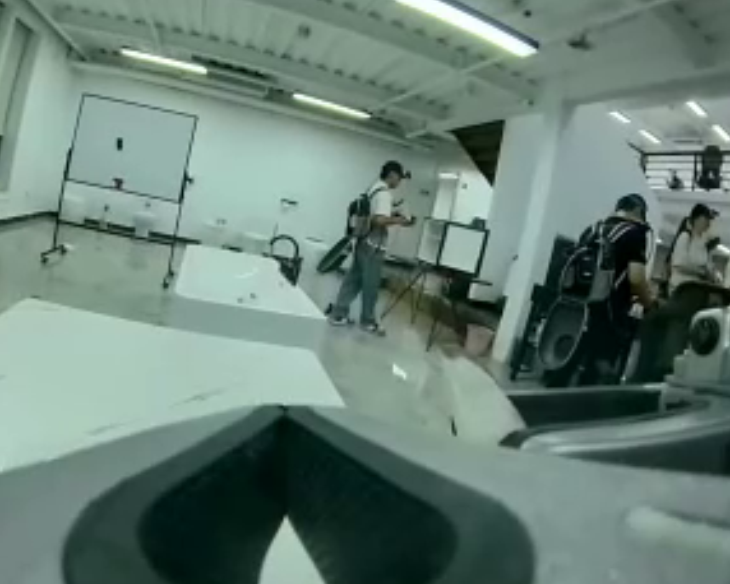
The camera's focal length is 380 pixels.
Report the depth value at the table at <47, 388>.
Approximately 46.6 cm

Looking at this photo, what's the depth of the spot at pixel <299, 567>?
Approximately 38.3 cm

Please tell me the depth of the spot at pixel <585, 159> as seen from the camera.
Approximately 375.2 cm

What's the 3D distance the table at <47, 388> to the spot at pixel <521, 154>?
Approximately 472.1 cm

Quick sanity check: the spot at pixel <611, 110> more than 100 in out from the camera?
Yes

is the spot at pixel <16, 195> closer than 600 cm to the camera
Yes

